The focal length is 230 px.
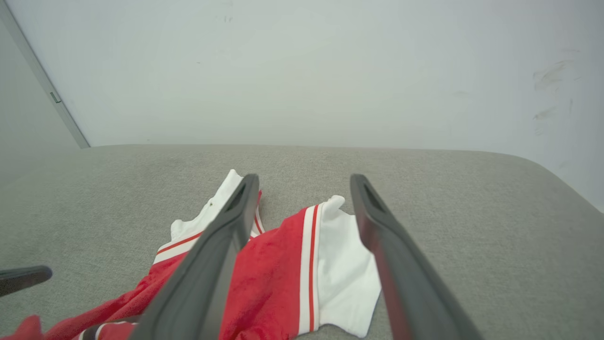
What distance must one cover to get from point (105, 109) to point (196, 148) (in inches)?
18.57

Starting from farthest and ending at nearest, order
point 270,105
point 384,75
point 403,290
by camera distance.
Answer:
point 270,105 → point 384,75 → point 403,290

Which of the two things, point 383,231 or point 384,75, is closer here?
point 383,231

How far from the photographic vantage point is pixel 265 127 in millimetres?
660

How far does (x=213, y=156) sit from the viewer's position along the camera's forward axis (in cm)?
47.1

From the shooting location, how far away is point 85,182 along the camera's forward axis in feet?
1.37

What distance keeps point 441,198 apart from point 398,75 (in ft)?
1.10

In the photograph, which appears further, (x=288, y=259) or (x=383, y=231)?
(x=288, y=259)

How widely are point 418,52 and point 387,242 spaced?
1.843ft

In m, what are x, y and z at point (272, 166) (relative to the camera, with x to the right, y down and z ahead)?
(-0.052, -0.001, 0.414)

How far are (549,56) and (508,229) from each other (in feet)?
1.52

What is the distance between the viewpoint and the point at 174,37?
57.1 centimetres

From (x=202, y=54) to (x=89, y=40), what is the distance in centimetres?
34.2

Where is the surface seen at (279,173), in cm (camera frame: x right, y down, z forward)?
(-3.6, 1.1, 39.2)

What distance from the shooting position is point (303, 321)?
0.19m

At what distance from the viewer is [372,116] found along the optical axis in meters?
0.59

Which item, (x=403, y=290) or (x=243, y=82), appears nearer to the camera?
(x=403, y=290)

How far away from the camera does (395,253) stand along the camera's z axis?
0.07 m

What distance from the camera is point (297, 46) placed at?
1.756 feet

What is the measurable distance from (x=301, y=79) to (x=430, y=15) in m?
0.30

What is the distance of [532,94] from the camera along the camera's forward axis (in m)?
0.51

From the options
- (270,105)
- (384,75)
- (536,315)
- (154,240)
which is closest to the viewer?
(536,315)

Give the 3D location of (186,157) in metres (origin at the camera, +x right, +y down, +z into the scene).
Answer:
(-0.236, -0.019, 0.471)
